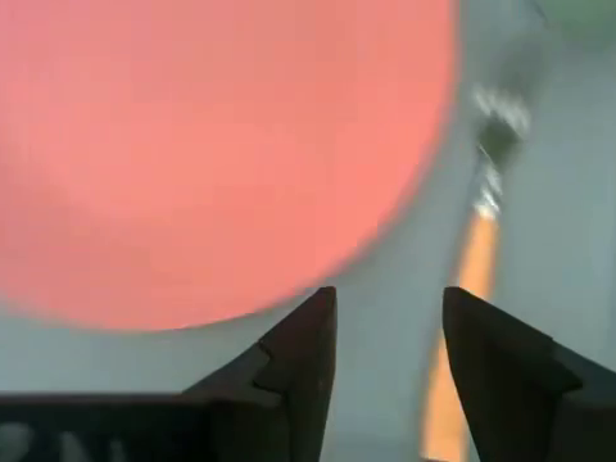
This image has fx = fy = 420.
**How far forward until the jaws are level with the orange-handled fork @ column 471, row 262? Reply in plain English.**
Depth-wise, along the approach, the orange-handled fork @ column 471, row 262 lies in front of the fingers by 7 centimetres.

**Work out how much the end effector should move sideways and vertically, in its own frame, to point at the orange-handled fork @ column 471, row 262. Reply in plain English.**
The in-plane displacement from the gripper axis to the orange-handled fork @ column 471, row 262 amounts to 4 centimetres to the right and 2 centimetres down.

